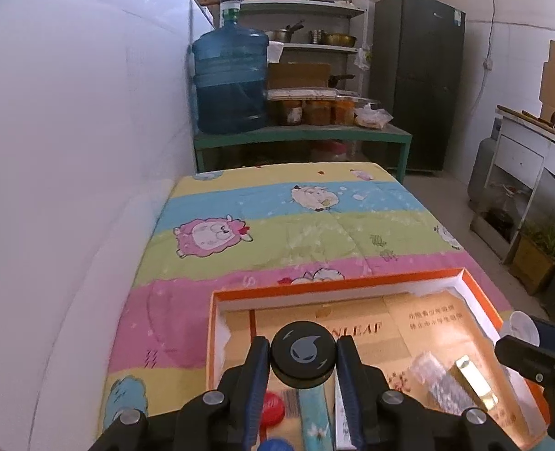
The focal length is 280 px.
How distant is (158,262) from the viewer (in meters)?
0.368

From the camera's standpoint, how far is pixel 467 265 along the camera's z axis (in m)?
0.343

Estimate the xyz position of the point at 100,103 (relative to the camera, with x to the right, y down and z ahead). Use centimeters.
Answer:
(-22.3, -16.3, 27.8)

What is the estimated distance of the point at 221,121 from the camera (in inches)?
36.68

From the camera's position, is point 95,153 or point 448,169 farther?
point 448,169

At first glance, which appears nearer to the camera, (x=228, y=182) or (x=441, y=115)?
(x=228, y=182)

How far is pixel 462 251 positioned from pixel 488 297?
10.2 cm

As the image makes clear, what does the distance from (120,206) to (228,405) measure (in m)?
0.348

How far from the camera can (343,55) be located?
1894 millimetres

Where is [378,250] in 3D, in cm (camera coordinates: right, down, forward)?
(14.2, 3.2, 37.6)

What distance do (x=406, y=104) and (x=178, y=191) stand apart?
1.820m

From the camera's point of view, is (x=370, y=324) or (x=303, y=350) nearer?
(x=303, y=350)

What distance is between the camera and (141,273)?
35.3cm

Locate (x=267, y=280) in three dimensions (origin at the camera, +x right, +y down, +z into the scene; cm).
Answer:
(-1.2, 6.6, 33.0)

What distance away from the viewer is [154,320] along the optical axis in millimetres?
280

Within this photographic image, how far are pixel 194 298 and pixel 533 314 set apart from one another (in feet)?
4.427

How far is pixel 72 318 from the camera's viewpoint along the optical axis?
196 millimetres

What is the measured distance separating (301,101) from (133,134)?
0.727 metres

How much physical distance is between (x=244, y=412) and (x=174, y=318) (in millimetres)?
246

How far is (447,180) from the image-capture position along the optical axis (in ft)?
6.546

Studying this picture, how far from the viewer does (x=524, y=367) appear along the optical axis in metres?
0.091

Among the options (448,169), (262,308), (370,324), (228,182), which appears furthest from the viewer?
(448,169)

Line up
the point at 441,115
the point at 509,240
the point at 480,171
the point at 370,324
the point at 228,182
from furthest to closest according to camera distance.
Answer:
the point at 441,115 > the point at 480,171 > the point at 509,240 > the point at 228,182 > the point at 370,324
